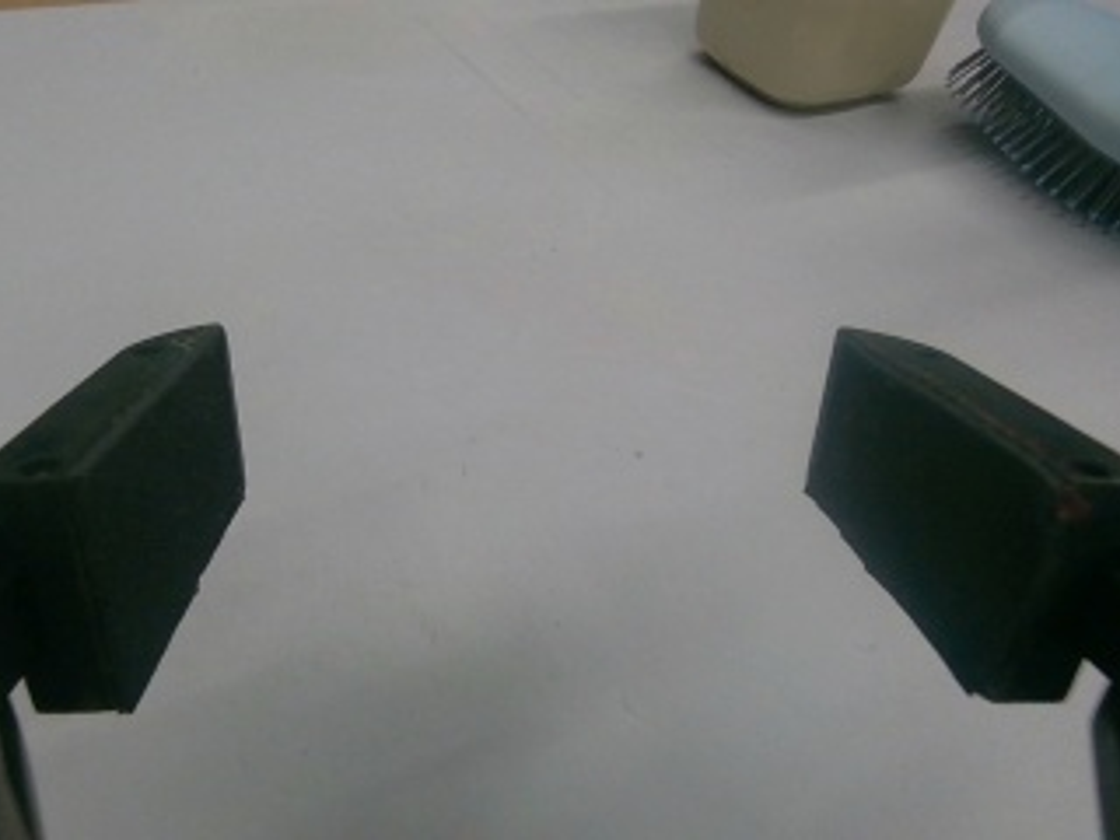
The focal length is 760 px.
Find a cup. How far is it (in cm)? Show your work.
Pixel: (820, 40)
Edges: (708, 56), (925, 56)
Span in pixels = 925 - 708 = 217 px
Actual span ≈ 8.6 cm
Distance = focal length * actual span / span in pixels = 760 * 8.6 / 217 = 30.1 cm
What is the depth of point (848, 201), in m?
0.268
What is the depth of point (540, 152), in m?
0.275
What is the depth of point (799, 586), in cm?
15.7
